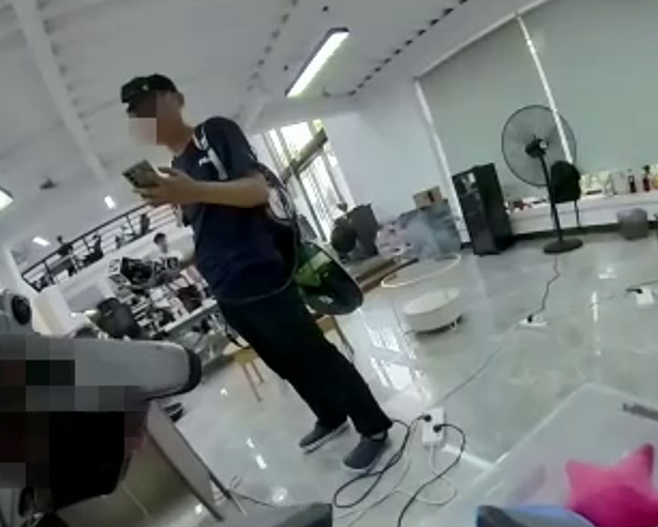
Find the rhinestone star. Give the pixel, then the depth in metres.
This photo doesn't show any rhinestone star.
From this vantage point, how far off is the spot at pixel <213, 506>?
1.02 m
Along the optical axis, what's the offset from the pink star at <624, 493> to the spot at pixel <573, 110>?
2.42 m
